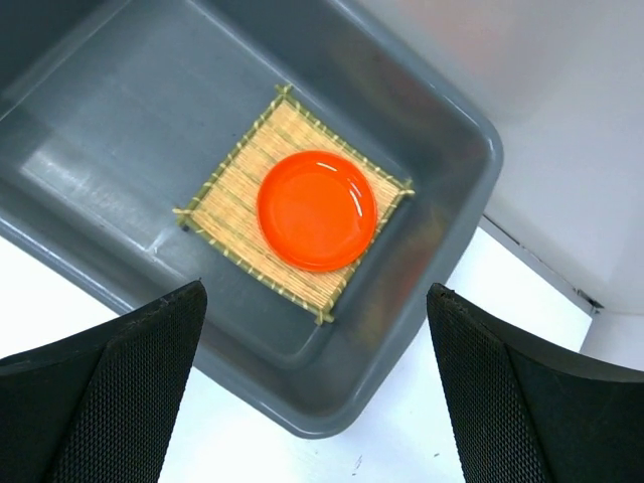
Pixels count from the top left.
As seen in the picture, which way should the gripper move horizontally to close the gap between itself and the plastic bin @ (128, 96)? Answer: Left
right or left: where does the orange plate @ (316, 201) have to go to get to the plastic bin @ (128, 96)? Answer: Left
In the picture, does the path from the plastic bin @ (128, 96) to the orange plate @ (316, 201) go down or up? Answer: Down
